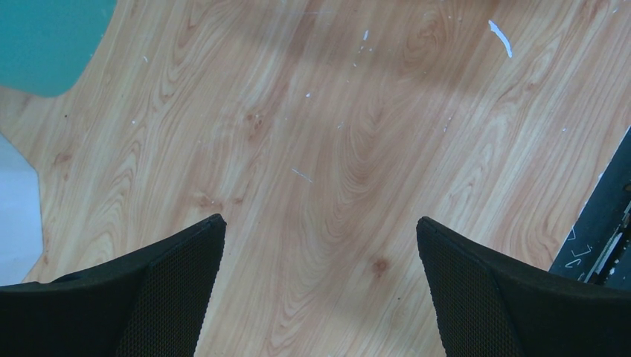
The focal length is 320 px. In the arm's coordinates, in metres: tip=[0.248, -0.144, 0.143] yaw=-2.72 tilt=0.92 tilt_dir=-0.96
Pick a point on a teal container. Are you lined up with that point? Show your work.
Teal container: at (51, 29)
Spot straight below the gripper: (357, 206)
Gap right in the picture ≈ -0.276 m
Gap up in the picture ≈ 0.156 m
Picture right, in the arm's axes = (cos(yaw), sin(yaw)) = (cos(-2.72), sin(-2.72)) = (-0.912, -0.409)
Picture up, in the arm's axes = (-sin(yaw), cos(yaw)) = (0.409, -0.912)
Move = gap right × picture right + gap up × picture up = -0.276 × (-0.912, -0.409) + 0.156 × (0.409, -0.912) = (0.316, -0.029) m
New position = tip + move = (0.248, -0.144) + (0.316, -0.029) = (0.564, -0.173) m
Length of the move = √(0.316² + (-0.029)²) = 0.317 m
Lined up (within 0.02 m)? 0.317 ≥ 0.02, so no
